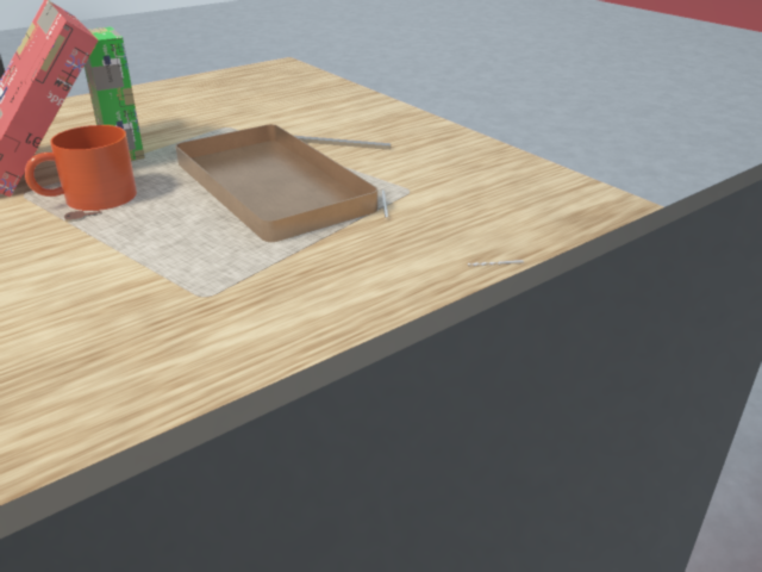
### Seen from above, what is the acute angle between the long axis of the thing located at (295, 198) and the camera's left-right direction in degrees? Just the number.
56

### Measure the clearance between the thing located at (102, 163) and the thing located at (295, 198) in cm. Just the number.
8

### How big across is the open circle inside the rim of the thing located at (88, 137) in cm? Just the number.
9

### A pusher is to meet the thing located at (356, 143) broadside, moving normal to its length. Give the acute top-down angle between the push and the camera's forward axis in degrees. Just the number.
12

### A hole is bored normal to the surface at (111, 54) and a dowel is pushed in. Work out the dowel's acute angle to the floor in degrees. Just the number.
0

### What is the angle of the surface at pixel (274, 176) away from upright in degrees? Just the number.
90

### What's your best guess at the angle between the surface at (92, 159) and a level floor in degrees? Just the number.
90

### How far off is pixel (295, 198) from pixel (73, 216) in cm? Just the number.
27

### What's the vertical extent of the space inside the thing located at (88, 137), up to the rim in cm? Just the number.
8

